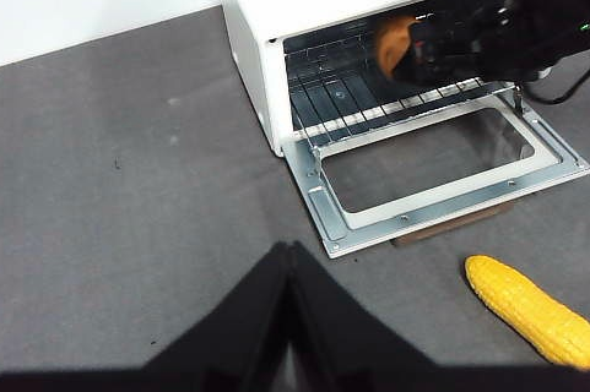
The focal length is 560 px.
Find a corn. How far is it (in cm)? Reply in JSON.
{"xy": [561, 333], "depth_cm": 47.5}
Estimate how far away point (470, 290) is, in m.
0.55
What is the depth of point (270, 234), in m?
0.61
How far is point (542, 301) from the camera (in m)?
0.49
